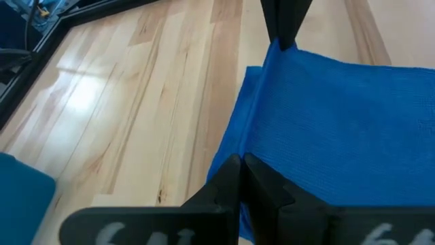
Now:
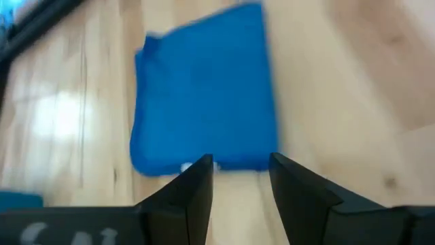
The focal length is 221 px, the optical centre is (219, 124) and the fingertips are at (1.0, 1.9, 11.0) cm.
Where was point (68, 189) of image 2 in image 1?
[92, 186]
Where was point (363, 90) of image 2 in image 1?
out of view
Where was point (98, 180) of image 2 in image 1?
[137, 187]
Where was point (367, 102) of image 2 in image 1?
out of view
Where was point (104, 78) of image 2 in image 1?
[174, 79]
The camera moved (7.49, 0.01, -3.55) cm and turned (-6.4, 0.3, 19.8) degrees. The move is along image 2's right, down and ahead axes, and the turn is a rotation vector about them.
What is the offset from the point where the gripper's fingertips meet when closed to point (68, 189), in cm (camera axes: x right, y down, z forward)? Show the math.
Same point in image 1: (92, 186)
Lens distortion: small
With the camera's turn undone = (92, 186) rotated by (6.4, -0.3, -19.8) degrees = (118, 199)
Shift in x = 118 − 68 = 50 px
Pixels from centre = 118 − 219 = -101 px
Depth = (focal length × move right − pixels from centre × move ahead) / shift = (221 × 7.49 − (-101) × (-3.55)) / 50 = (1655.29 − 358.55) / 50 = 1296.74 / 50 = 25.9 cm
Right of the camera ≈ -17.9 cm
Down from the camera ≈ 7.7 cm
From the fingertips = (right, down, depth) − fingertips = (-17.9, 7.7, 25.9) − (1.0, 1.9, 11.0) = (-18.9, 5.8, 14.9) cm
Between the fingers? no
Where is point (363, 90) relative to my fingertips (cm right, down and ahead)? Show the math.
Same point in image 1: out of view, so can't triangulate
Depth by eye ≈ 14.3 cm
Right of the camera ≈ 9.5 cm
Down from the camera ≈ -2.3 cm
From the fingertips = (right, down, depth) − fingertips = (9.5, -2.3, 14.3) − (1.0, 1.9, 11.0) = (8.5, -4.2, 3.3) cm
Between the fingers? no
